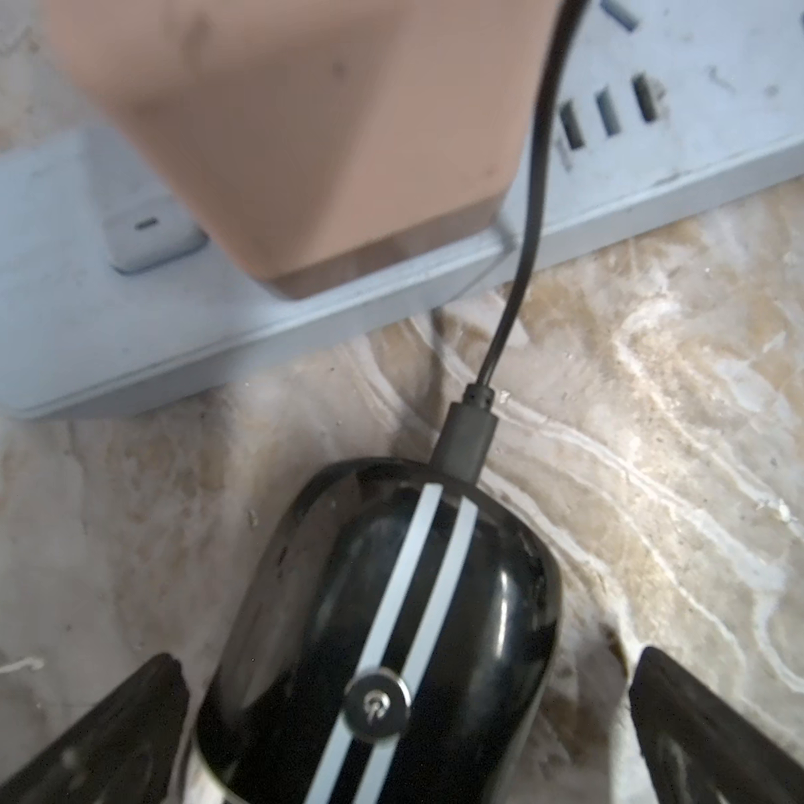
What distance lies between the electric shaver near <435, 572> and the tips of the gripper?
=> around 0.039 m
